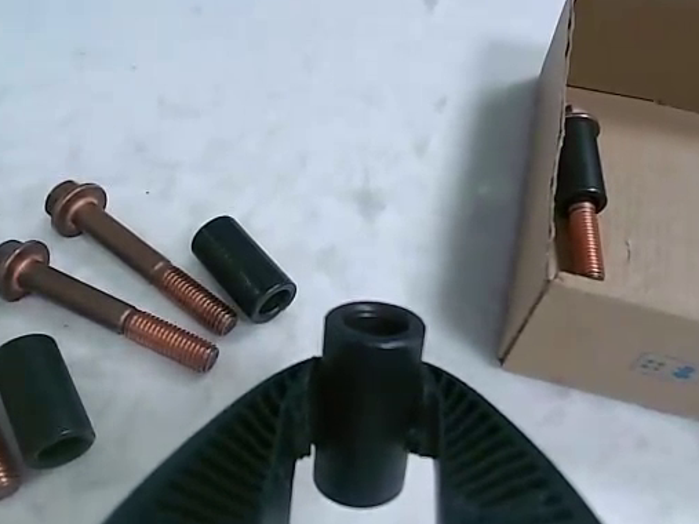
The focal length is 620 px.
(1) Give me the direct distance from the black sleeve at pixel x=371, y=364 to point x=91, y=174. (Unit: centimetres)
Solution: 16 cm
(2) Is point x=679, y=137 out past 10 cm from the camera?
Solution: yes
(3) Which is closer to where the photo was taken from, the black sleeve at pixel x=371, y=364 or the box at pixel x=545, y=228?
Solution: the black sleeve
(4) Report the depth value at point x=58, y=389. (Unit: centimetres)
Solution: 16 cm
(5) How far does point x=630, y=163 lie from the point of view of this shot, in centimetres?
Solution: 22 cm
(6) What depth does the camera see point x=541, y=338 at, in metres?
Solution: 0.16 m
